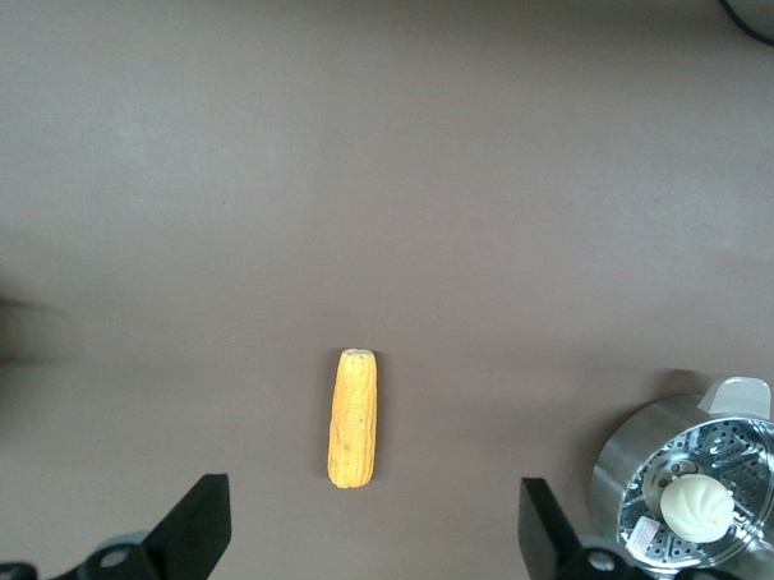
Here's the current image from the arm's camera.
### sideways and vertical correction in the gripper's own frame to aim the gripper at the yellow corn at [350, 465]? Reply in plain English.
Shift 0.052 m to the left and 0.152 m down.

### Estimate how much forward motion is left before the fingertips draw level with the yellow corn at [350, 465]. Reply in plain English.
0.355 m.

